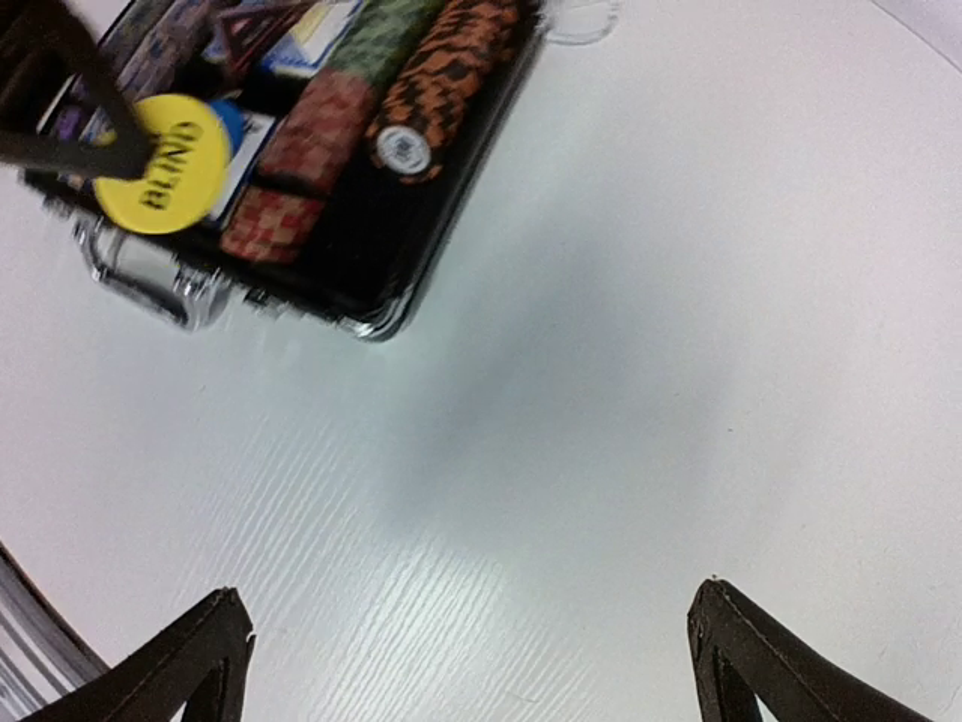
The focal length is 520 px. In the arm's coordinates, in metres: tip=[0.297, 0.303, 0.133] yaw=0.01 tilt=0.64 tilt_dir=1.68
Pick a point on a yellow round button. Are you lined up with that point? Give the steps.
Yellow round button: pixel (182, 187)
Going straight down, the gripper lands at: (489, 528)
Gap right in the picture ≈ -0.101 m
Gap up in the picture ≈ 0.124 m
Picture right, in the arm's axes = (cos(yaw), sin(yaw)) = (cos(0.01), sin(0.01)) = (1.000, 0.010)
Picture up, in the arm's axes = (-sin(yaw), cos(yaw)) = (-0.010, 1.000)
Move = gap right × picture right + gap up × picture up = -0.101 × (1.000, 0.010) + 0.124 × (-0.010, 1.000) = (-0.102, 0.123) m
Target = tip + move = (0.297, 0.303) + (-0.102, 0.123) = (0.195, 0.426) m
Distance to move = √((-0.102)² + 0.123²) = 0.160 m
Lined up (within 0.02 m)? 0.160 ≥ 0.02, so no
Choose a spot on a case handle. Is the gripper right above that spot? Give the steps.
Case handle: pixel (191, 304)
Going straight down, the gripper lands at: (489, 528)
Gap right in the picture ≈ -0.143 m
Gap up in the picture ≈ 0.104 m
Picture right, in the arm's axes = (cos(yaw), sin(yaw)) = (cos(0.01), sin(0.01)) = (1.000, 0.010)
Picture up, in the arm's axes = (-sin(yaw), cos(yaw)) = (-0.010, 1.000)
Move = gap right × picture right + gap up × picture up = -0.143 × (1.000, 0.010) + 0.104 × (-0.010, 1.000) = (-0.144, 0.103) m
Target = tip + move = (0.297, 0.303) + (-0.144, 0.103) = (0.153, 0.406) m
Distance to move = √((-0.144)² + 0.103²) = 0.177 m
Lined up (within 0.02 m)? 0.177 ≥ 0.02, so no
